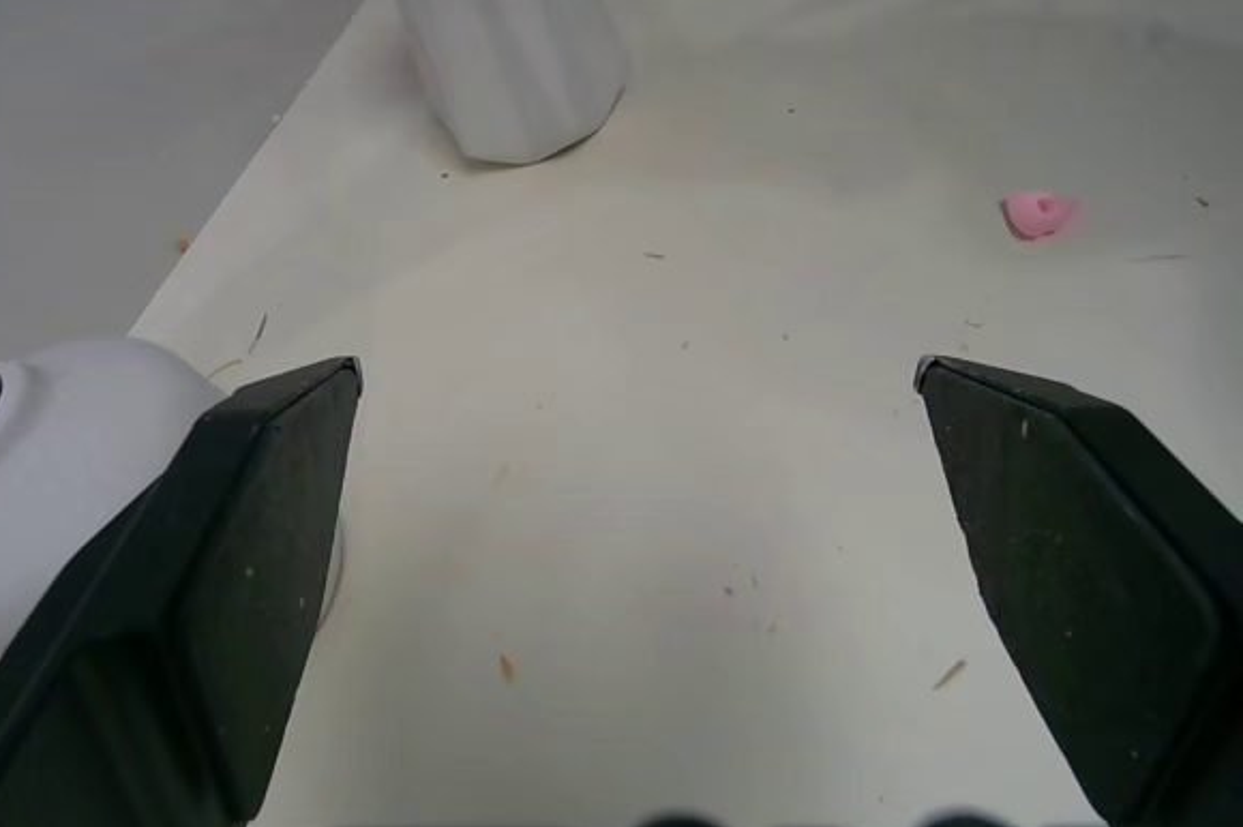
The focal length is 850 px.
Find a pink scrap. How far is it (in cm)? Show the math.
Location: (1034, 211)
Edges: (1009, 220), (1071, 205)
Span in the image = √((1071 − 1009)² + (220 − 205)²) = 64 px
True span ≈ 1.8 cm
Depth = focal length × true span / span in the image = 850 × 1.8 / 64 = 23.9 cm
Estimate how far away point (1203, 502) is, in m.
0.067
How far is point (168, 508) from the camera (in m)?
0.068
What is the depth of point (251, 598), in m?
0.072
